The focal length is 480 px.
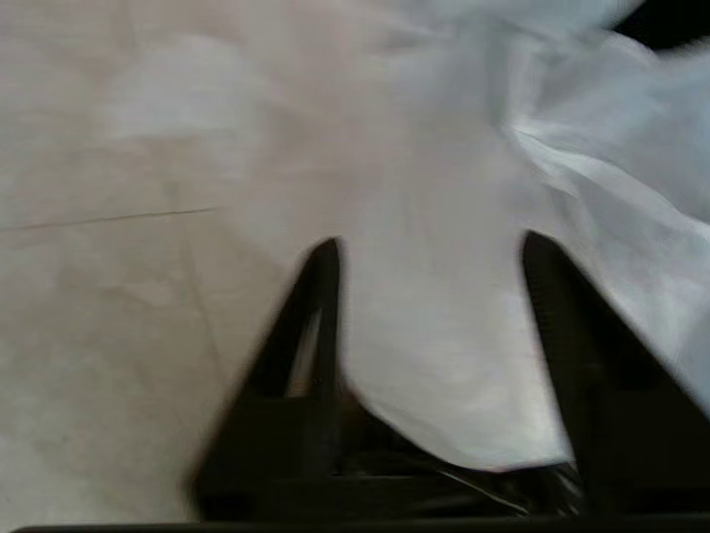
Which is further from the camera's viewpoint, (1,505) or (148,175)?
(1,505)

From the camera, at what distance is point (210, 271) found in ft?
1.780

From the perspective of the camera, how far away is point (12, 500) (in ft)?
2.232

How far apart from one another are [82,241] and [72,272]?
0.130 ft

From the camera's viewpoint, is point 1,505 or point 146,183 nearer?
point 146,183

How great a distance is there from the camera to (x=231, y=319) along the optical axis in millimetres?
575

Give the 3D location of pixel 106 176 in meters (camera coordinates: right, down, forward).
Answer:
(-0.239, -0.087, 0.484)

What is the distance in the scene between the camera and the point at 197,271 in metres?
0.540

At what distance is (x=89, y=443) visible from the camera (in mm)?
644

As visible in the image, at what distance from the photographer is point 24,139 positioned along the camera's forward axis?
462 mm

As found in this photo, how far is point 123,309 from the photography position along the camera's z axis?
0.552 meters

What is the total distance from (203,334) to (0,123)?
279 mm

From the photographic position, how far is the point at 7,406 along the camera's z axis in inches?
23.73

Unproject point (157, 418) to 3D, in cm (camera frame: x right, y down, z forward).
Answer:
(-25.4, 19.5, 63.6)

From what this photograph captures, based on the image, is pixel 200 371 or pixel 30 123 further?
pixel 200 371

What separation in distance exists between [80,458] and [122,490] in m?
0.081

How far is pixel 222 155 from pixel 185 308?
18.5 centimetres

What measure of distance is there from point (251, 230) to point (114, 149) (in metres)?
0.146

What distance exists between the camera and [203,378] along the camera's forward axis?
0.610 metres

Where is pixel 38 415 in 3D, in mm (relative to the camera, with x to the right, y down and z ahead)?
(-387, 182, 614)

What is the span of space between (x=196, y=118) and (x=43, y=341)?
0.316 metres
